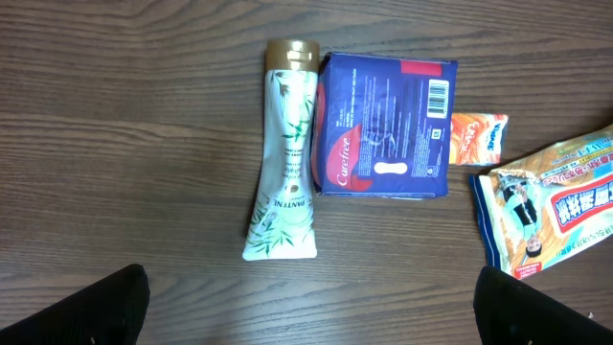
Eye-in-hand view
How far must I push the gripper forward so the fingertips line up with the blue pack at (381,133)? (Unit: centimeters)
About 18.6 centimeters, forward only.
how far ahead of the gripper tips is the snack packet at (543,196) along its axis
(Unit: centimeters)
Around 21.0 centimeters to go.
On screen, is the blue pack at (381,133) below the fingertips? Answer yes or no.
No.
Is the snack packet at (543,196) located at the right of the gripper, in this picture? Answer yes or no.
yes
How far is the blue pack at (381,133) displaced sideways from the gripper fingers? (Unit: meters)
Probably 0.064 meters to the right.
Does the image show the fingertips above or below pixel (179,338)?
The fingertips appear above pixel (179,338) in the image.
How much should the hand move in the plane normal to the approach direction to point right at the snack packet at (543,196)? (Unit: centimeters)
It's 24.9 centimeters to the right and 9.3 centimeters down in the gripper's frame.
